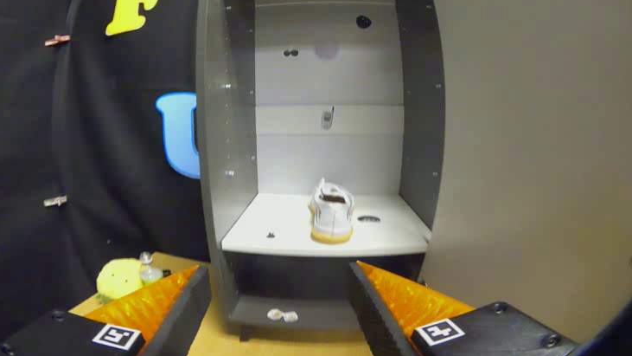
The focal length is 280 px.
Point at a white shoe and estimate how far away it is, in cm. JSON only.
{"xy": [332, 201], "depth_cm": 43.7}
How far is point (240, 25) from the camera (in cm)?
52.2
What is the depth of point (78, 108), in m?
0.806
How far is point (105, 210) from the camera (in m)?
0.829
